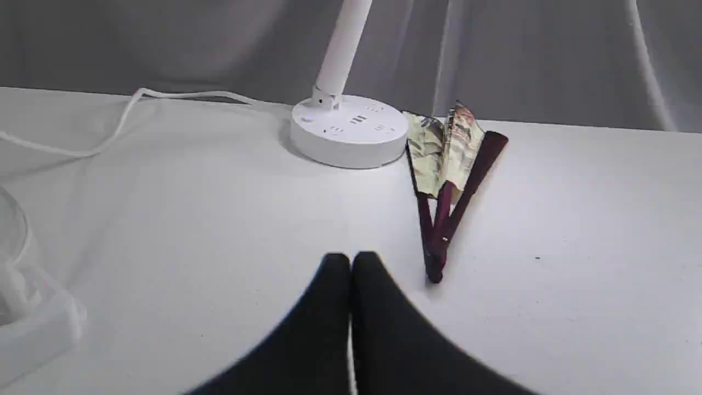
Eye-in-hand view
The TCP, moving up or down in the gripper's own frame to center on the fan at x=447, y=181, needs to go 124 mm down.
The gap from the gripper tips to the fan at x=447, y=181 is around 421 mm.
